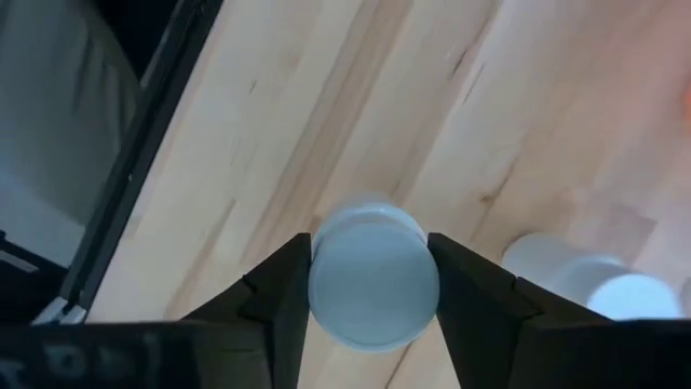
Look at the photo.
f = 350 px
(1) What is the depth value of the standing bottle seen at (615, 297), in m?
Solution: 0.129 m.
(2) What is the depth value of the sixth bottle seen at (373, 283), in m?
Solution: 0.090 m.
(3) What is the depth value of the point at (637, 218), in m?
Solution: 0.196 m.
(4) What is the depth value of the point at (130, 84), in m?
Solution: 0.441 m.
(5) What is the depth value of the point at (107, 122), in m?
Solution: 0.410 m.
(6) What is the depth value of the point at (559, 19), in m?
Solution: 0.190 m.
